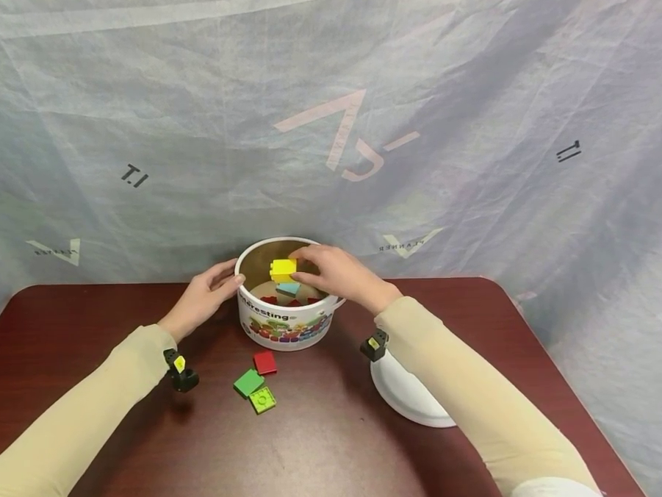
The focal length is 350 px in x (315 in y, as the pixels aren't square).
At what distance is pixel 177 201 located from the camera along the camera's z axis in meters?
0.48

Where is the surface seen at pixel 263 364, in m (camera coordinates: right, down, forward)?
(-0.112, 0.215, 0.567)

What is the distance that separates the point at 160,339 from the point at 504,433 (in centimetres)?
38.2

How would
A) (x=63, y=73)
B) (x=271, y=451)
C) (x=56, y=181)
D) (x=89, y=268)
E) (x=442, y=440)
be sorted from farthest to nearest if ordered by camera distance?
(x=89, y=268) > (x=442, y=440) > (x=271, y=451) > (x=56, y=181) > (x=63, y=73)

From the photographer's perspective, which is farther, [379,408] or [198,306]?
[379,408]

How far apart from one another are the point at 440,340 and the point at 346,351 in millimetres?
253

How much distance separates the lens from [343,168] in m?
0.49

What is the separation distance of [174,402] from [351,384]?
0.28m

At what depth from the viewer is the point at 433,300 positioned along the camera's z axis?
0.71m

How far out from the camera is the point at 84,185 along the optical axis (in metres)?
0.43

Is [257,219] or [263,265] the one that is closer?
[257,219]

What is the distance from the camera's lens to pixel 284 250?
25.98 inches

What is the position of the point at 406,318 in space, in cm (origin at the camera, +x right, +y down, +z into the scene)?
(8.9, 9.3, 43.4)

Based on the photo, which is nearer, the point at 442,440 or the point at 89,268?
the point at 442,440

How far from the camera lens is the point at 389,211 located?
638 millimetres

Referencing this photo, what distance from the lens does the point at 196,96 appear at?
365 millimetres

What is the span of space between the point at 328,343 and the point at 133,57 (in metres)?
0.54

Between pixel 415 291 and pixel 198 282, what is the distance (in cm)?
43.2

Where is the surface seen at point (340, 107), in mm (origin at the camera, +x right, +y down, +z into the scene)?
(10, -190, 431)

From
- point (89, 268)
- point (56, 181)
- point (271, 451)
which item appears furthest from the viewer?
point (89, 268)

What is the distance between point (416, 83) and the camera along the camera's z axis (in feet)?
1.39

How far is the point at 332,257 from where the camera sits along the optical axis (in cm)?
49.7

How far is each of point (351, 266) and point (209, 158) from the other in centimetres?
24.7
